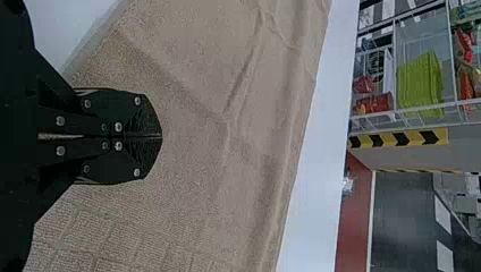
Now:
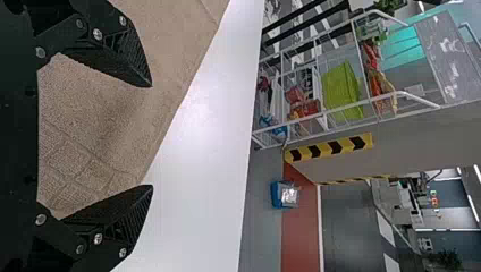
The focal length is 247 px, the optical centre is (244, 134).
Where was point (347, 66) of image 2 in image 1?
[432, 57]
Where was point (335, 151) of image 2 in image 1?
[400, 143]
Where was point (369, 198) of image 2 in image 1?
[428, 184]
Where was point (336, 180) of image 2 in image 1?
[396, 169]
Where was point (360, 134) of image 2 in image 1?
[433, 128]
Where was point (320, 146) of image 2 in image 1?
[383, 137]
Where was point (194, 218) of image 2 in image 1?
out of view
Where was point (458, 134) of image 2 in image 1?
out of view
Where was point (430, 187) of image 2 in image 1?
out of view
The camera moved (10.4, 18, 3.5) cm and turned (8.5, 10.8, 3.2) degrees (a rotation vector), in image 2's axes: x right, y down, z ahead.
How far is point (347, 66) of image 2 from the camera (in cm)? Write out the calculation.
Same point in image 1: (432, 57)
Lens distortion: small
Corrected for the turn = (432, 57) rotated by (-8.5, -10.8, -3.2) degrees = (359, 94)
Disparity in y = 94 - 66 = 28 px
Pixels from centre = 94 - 134 = -40 px
Depth = (focal length * move down - pixels from centre * move ahead) / disparity = (247 * 18 - (-40) * 3.5) / 28 = (4446 - (-140)) / 28 = 4586 / 28 = 163.8 cm
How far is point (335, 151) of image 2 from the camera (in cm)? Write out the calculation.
Same point in image 1: (400, 143)
Lens distortion: small
Corrected for the turn = (400, 143) rotated by (-8.5, -10.8, -3.2) degrees = (344, 171)
Disparity in y = 171 - 151 = 20 px
Pixels from centre = 171 - 134 = 37 px
Depth = (focal length * move down - pixels from centre * move ahead) / disparity = (247 * 18 - 37 * 3.5) / 20 = (4446 - 129.5) / 20 = 4316.5 / 20 = 215.8 cm
